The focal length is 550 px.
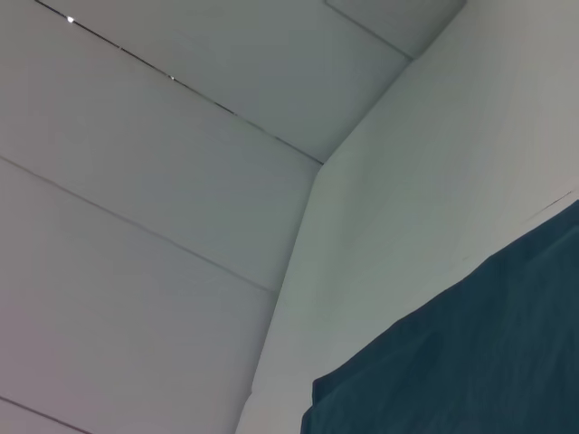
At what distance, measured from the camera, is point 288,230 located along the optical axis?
50.52 inches

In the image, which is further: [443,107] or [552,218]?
[443,107]

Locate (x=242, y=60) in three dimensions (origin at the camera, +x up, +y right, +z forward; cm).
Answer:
(35.3, -11.8, 122.3)

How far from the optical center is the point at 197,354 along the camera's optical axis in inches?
40.91

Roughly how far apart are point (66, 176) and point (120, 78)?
295 mm

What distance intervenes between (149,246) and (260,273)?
0.240m

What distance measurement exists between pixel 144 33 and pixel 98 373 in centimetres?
73.6

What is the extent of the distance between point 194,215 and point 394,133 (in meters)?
0.475

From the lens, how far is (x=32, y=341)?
935mm

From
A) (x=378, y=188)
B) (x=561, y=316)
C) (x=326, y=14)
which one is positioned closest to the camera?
(x=561, y=316)

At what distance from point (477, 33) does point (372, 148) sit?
0.960ft

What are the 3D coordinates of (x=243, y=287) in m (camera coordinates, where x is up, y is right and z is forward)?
(-0.145, -0.109, 1.157)

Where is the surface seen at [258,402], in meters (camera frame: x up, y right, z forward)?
(-0.316, -0.063, 0.945)

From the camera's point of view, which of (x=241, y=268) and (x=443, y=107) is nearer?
(x=443, y=107)

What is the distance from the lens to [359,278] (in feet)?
2.605

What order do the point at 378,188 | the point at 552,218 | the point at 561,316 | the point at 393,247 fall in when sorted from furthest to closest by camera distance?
the point at 378,188, the point at 393,247, the point at 552,218, the point at 561,316

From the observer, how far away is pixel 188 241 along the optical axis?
1.154m

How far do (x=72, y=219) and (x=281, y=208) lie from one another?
46.3cm

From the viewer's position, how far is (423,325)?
1.874 feet

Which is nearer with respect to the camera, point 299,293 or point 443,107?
point 443,107

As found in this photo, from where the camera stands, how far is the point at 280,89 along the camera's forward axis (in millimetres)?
1262

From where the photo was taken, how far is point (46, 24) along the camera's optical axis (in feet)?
4.097

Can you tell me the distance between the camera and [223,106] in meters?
1.351
